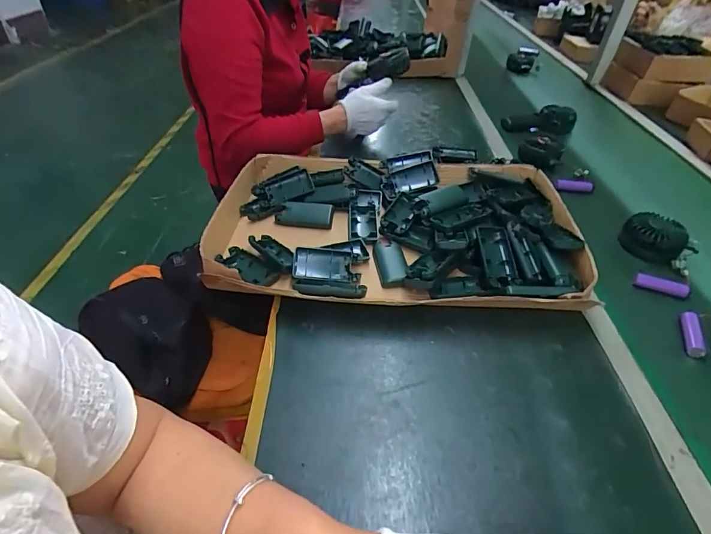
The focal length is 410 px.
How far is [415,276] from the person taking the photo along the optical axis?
53.6 cm

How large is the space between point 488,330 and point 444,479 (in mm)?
200

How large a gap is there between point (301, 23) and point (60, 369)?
898mm

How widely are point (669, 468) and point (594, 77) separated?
127.9 centimetres

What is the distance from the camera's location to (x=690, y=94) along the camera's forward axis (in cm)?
109.0

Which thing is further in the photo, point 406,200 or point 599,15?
point 599,15

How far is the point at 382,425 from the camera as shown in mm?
419

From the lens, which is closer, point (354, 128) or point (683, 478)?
point (683, 478)

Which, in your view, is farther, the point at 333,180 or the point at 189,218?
the point at 189,218

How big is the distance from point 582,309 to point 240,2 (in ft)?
2.450

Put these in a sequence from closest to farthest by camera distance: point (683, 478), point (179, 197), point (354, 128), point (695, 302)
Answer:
point (683, 478) → point (695, 302) → point (354, 128) → point (179, 197)

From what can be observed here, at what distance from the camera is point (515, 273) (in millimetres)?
555

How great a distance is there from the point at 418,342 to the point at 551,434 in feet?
0.556

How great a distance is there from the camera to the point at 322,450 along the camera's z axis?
0.399m

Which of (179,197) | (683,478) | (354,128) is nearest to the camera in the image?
(683,478)

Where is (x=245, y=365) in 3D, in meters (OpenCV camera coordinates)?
(-0.173, 0.154, 0.644)

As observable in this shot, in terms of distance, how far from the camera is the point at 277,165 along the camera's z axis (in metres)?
0.736

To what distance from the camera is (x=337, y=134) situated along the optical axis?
85.4 centimetres

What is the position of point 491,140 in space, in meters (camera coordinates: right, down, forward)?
(0.317, -0.296, 0.957)

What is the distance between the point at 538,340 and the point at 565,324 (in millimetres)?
49

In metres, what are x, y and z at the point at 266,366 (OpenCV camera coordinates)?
(-0.101, 0.113, 0.465)

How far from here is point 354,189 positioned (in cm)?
68.2

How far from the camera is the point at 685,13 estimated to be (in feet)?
5.020
